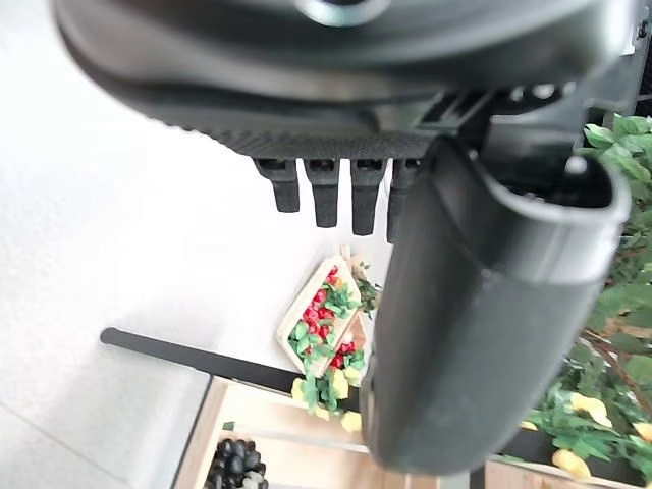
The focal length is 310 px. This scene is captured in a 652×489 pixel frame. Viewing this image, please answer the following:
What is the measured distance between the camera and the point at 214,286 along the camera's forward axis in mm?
870

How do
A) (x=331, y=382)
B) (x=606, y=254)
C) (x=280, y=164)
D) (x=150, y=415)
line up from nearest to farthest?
(x=606, y=254), (x=280, y=164), (x=331, y=382), (x=150, y=415)

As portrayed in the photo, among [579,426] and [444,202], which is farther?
[579,426]

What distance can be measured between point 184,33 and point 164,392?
2.882ft

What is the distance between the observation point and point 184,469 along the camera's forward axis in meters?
0.408

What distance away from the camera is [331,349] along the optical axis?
1.203 m

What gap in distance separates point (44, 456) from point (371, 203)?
75.9 centimetres

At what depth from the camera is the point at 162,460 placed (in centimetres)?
73.3

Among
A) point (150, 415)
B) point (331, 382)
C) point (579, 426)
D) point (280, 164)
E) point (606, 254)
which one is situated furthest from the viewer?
point (150, 415)

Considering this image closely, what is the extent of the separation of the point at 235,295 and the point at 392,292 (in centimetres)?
94.5

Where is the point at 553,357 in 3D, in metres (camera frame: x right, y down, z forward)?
(0.041, 0.020, 0.060)

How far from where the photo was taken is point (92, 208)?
1.975ft

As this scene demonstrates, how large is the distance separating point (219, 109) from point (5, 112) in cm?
70.1

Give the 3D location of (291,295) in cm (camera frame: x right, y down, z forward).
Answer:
(-19.4, 16.9, 122.5)

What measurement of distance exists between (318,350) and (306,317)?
138mm

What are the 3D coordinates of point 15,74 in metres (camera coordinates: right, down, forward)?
(-0.532, -0.291, 0.493)

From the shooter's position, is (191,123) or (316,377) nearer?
(191,123)

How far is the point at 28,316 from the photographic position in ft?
1.685

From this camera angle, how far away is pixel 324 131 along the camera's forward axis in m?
0.062

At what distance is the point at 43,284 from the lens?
0.534 meters

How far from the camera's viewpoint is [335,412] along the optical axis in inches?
15.60

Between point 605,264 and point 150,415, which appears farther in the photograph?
point 150,415

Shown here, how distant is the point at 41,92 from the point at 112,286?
14.39 inches
